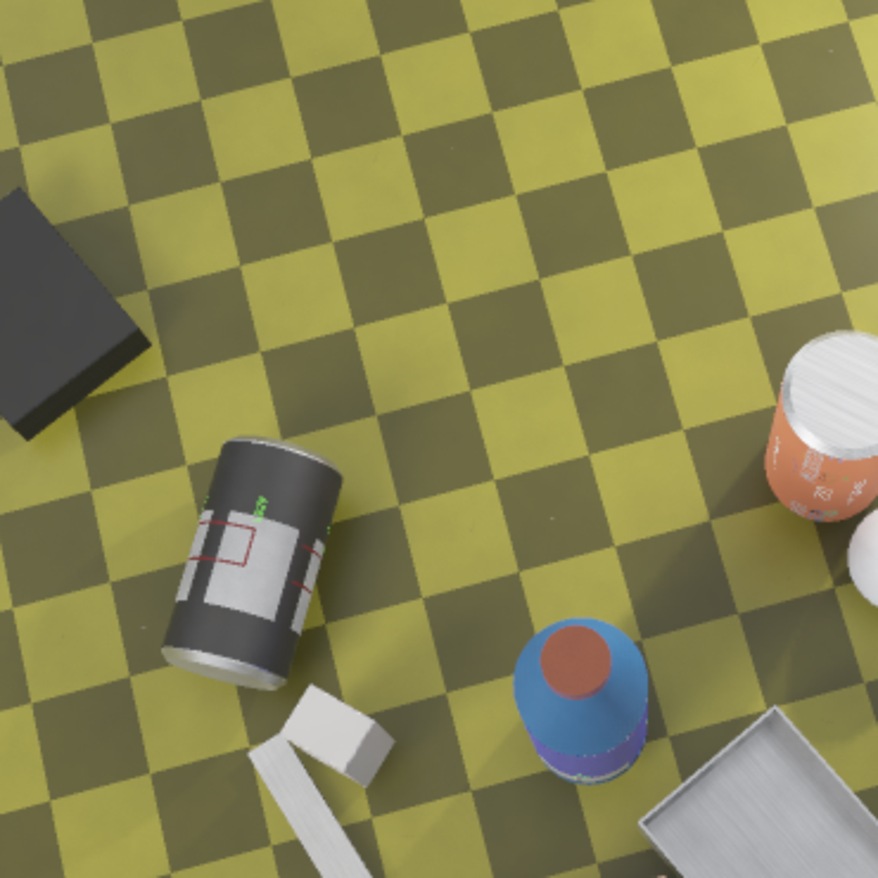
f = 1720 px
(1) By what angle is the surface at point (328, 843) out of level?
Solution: roughly 1°
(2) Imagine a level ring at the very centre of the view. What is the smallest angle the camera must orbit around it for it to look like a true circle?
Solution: roughly 19°
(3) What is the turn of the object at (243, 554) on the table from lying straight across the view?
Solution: roughly 75°
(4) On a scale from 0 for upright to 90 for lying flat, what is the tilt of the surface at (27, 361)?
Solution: roughly 90°
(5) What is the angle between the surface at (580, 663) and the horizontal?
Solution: roughly 0°
